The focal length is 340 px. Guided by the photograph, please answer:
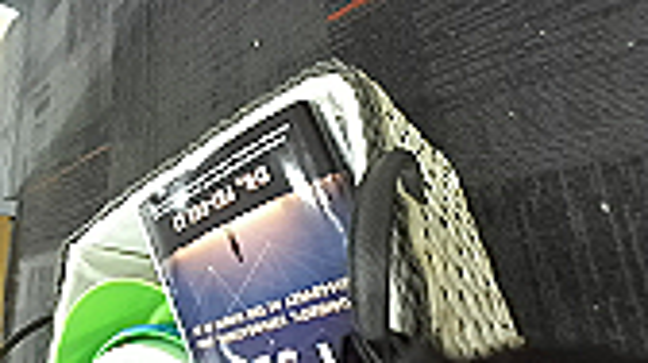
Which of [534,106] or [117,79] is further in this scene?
[117,79]

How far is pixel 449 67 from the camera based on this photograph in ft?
1.09

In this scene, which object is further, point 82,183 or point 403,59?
point 82,183

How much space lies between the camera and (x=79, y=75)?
97.0 cm

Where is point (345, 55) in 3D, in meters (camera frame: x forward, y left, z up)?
(0.413, -0.038, 0.157)

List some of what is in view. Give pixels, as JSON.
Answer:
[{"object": "dark printed box", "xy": [260, 252]}]

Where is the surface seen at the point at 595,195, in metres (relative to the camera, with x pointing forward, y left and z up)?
(0.255, -0.215, -0.008)

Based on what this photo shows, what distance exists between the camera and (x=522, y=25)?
11.73 inches

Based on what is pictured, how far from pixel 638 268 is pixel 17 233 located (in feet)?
5.14

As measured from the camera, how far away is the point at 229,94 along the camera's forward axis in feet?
1.78

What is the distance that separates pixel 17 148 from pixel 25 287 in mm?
574

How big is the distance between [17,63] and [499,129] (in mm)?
1918

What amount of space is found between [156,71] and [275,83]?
36.0 cm

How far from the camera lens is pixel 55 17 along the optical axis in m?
1.18

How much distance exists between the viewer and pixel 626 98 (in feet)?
0.82

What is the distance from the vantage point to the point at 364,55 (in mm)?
396

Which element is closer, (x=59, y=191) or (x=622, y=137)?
(x=622, y=137)

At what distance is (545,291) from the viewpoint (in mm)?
268
